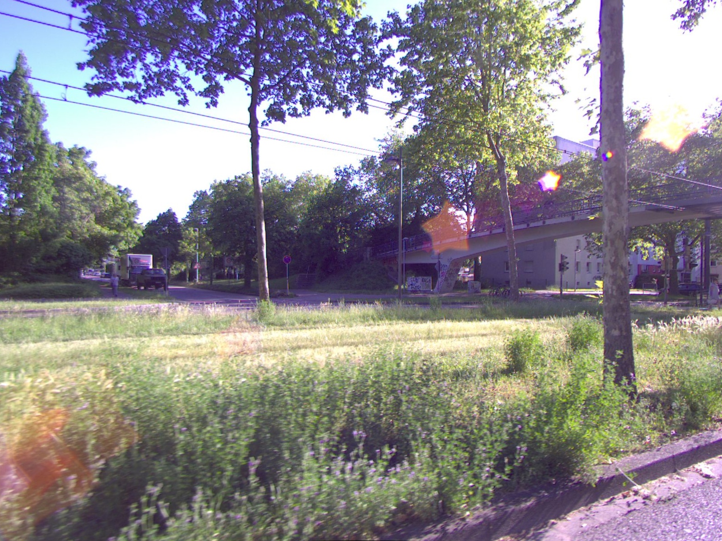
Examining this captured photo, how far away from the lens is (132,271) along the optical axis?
161 ft

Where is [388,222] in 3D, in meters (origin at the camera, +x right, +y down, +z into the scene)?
(3.31, -5.39, 52.17)

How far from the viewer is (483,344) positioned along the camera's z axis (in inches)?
319

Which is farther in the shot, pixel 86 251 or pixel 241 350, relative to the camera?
pixel 86 251

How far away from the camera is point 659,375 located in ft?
19.5

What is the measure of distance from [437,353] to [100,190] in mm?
39295

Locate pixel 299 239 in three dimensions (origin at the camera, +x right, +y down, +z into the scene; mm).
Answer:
(-6233, -3078, 45302)

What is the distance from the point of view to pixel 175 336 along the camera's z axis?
30.5ft

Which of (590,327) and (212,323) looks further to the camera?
(212,323)

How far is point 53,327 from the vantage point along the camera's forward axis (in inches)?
377

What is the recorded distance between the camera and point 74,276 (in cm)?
3367

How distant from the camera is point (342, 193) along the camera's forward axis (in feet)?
149

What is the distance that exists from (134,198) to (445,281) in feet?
108

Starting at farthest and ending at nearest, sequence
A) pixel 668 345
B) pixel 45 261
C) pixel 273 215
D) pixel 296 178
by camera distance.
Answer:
pixel 296 178 > pixel 273 215 > pixel 45 261 > pixel 668 345

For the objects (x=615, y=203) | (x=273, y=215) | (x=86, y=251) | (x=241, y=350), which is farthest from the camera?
(x=273, y=215)

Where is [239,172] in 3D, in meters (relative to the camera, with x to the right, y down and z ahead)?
(-11.11, -8.64, 40.91)

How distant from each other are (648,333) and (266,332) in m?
7.80

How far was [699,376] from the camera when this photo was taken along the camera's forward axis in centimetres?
442

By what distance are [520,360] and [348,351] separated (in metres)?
2.85

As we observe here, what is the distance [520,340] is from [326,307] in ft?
33.1

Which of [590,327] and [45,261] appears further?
[45,261]

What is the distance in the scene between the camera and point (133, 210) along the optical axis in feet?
142

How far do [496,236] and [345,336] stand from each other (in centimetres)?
2830
